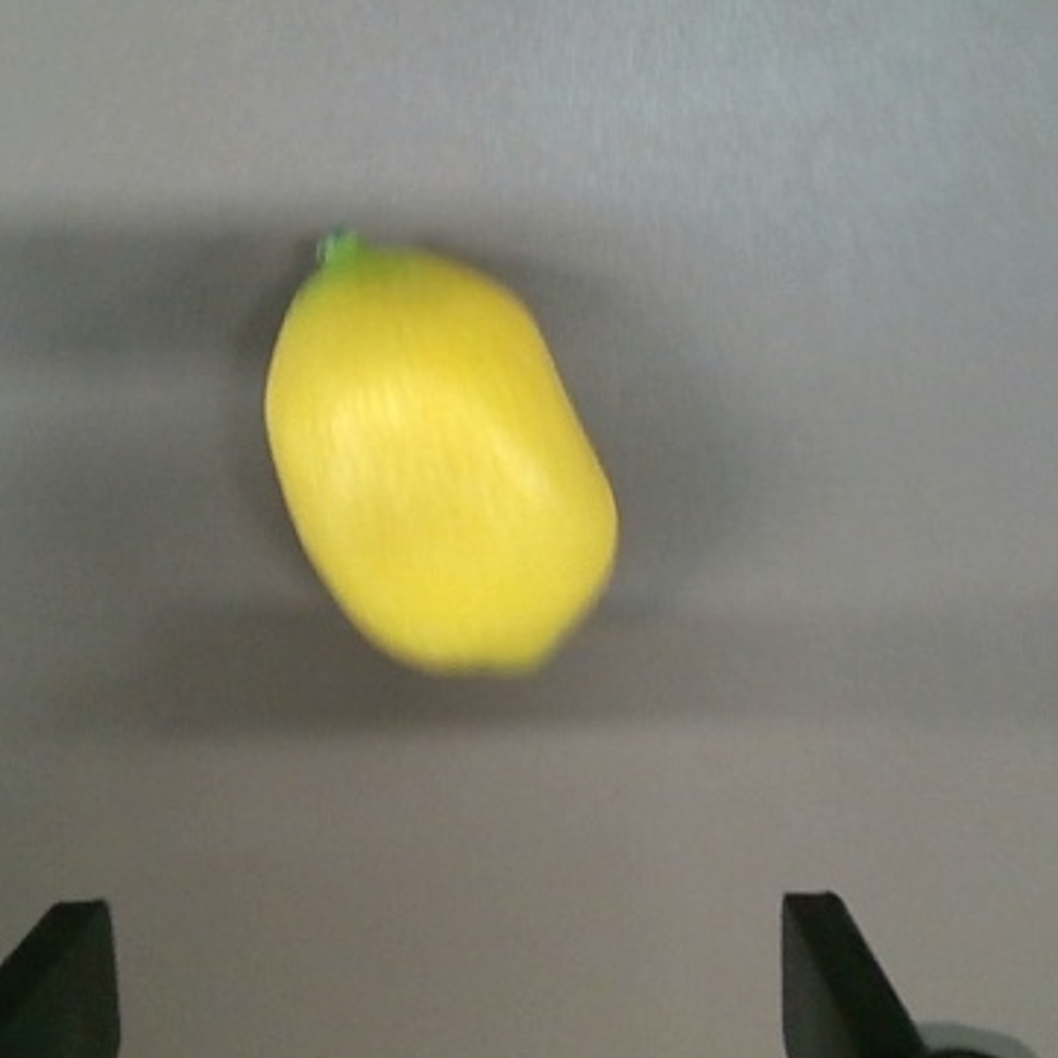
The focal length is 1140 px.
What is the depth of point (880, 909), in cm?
29.3
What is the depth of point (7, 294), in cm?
25.2
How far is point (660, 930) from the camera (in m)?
0.295
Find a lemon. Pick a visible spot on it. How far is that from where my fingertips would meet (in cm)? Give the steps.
Where the fingertips would meet: at (451, 909), depth ≈ 16.4 cm
Lemon: at (444, 485), depth ≈ 21.4 cm
Forward = object depth − fingertip depth = 21.4 − 16.4 = 5.0 cm
Right of the fingertips ≈ -0.5 cm
Down from the fingertips ≈ -6.2 cm
Total distance = √(forward² + right² + down²) = √(5.0² + (-0.5)² + (-6.2)²) = 8.0 cm
